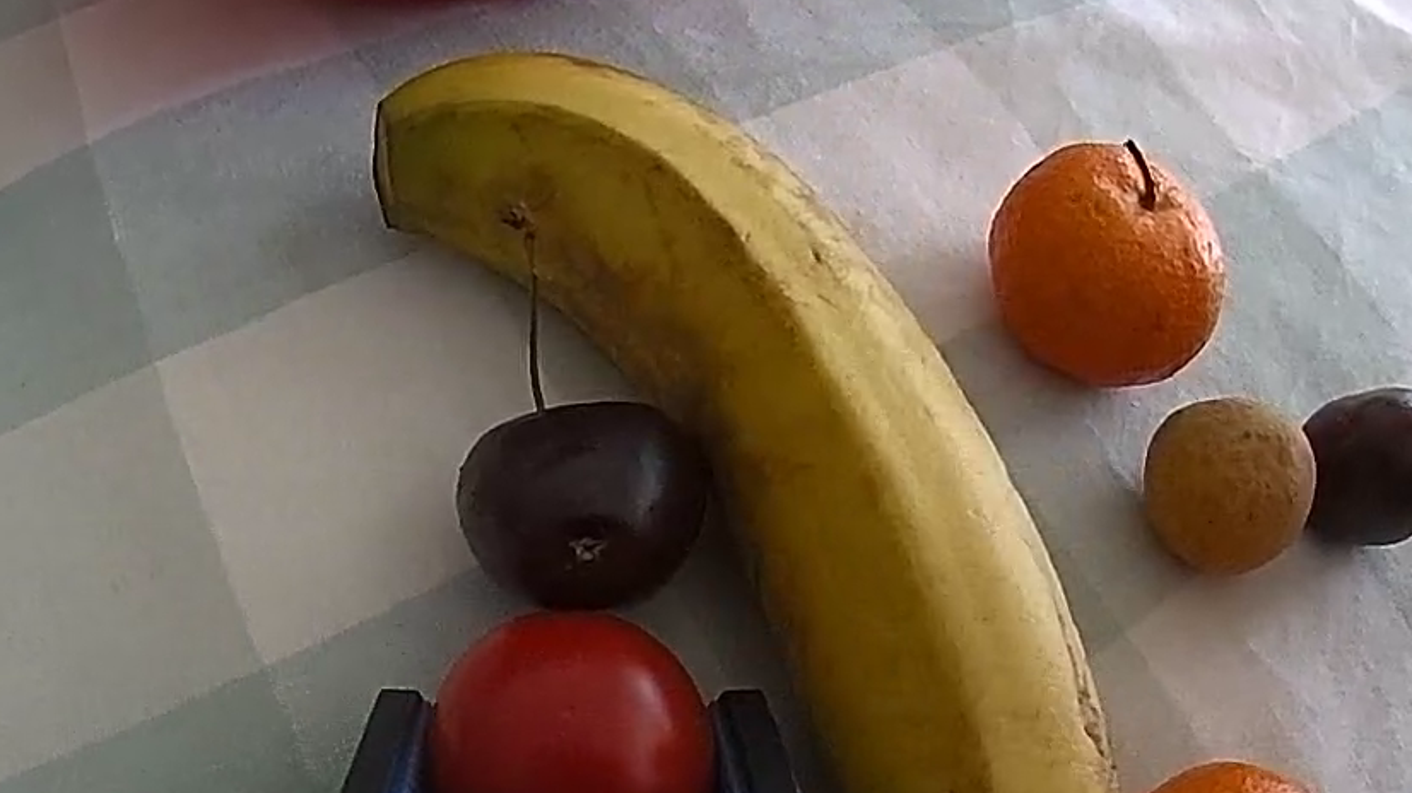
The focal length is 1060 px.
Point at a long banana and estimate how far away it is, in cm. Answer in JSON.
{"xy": [773, 458], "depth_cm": 12.0}
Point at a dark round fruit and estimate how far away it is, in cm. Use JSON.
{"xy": [1380, 467], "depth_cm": 12.8}
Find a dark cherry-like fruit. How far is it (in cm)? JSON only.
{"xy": [585, 505], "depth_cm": 12.1}
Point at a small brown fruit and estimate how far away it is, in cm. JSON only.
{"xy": [1226, 487], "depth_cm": 12.7}
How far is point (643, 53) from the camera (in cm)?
19.0
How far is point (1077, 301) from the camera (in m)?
0.14
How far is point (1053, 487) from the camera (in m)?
0.15
